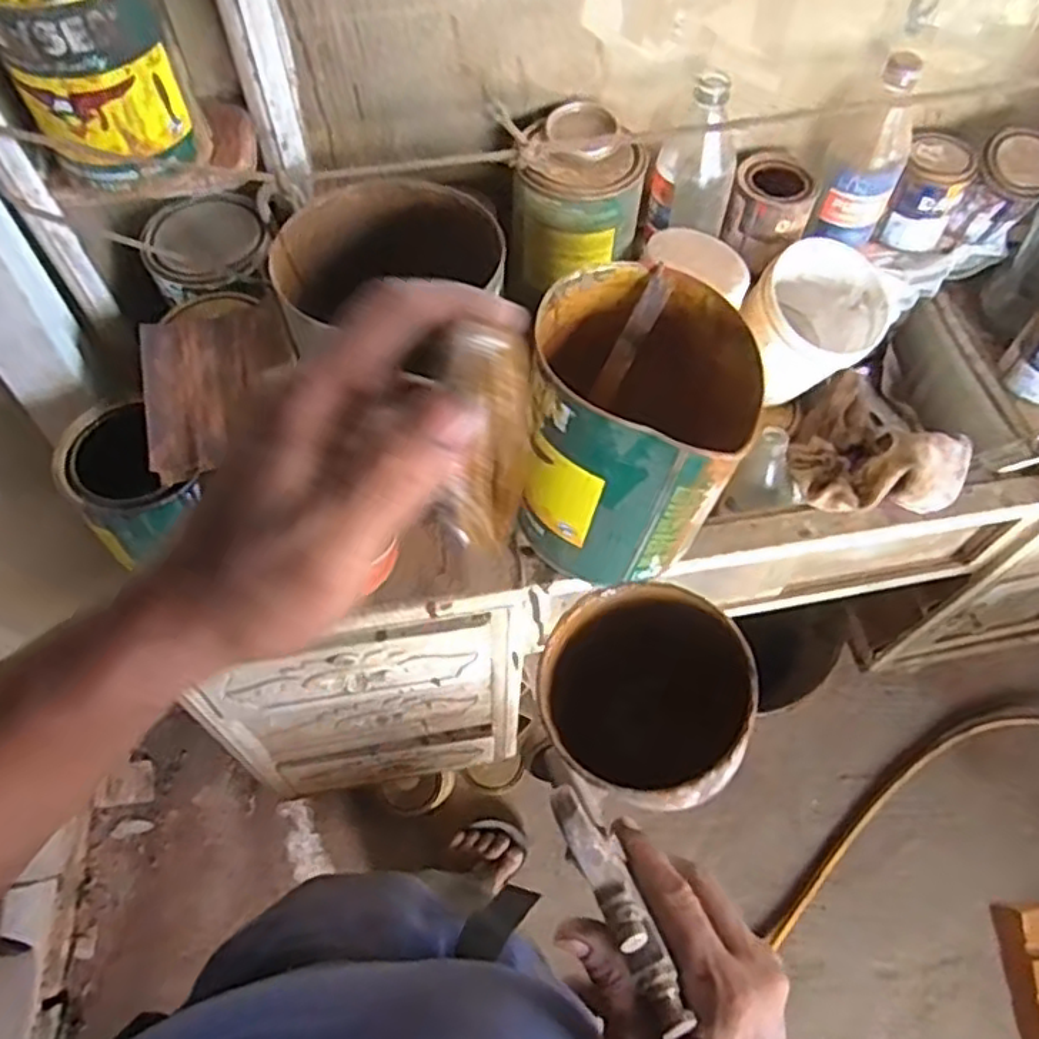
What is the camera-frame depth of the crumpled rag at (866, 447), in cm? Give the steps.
Edges: (787, 453), (973, 453)
Real size across the line of sight ≈ 17.2 cm
Size in pixels = 973 - 787 = 186 px
Focal length ≈ 800 px
Depth = focal length × real size / size in pixels = 800 × 17.2 / 186 = 74.0 cm
